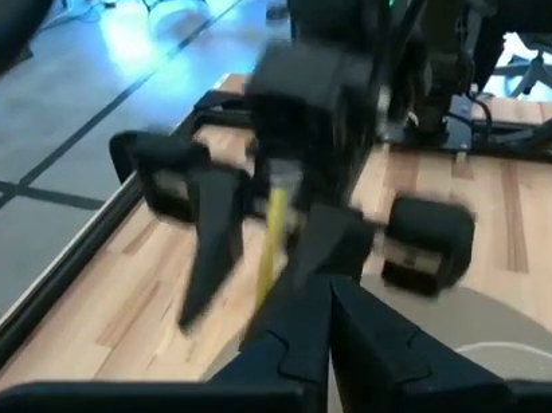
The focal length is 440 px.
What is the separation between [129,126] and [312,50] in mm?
2473

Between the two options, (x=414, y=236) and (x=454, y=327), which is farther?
(x=454, y=327)

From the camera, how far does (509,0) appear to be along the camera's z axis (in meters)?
1.828

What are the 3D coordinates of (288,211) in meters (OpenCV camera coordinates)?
(0.006, 0.003, 0.220)

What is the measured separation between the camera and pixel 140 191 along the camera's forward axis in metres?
0.611

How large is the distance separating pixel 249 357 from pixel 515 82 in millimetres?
2749

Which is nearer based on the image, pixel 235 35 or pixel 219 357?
pixel 219 357

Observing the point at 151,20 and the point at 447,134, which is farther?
the point at 151,20

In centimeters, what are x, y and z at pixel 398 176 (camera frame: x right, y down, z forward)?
(17.1, -4.2, 60.5)

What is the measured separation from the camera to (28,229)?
190.6 centimetres

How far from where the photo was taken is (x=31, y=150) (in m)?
2.406

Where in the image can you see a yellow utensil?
(274, 231)

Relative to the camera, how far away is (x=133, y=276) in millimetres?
504

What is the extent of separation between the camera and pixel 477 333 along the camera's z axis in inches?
16.07

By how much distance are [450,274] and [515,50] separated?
2590mm

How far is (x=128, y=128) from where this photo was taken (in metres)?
2.494

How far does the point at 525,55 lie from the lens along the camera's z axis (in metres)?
2.273

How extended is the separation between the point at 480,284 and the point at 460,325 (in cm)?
6.1
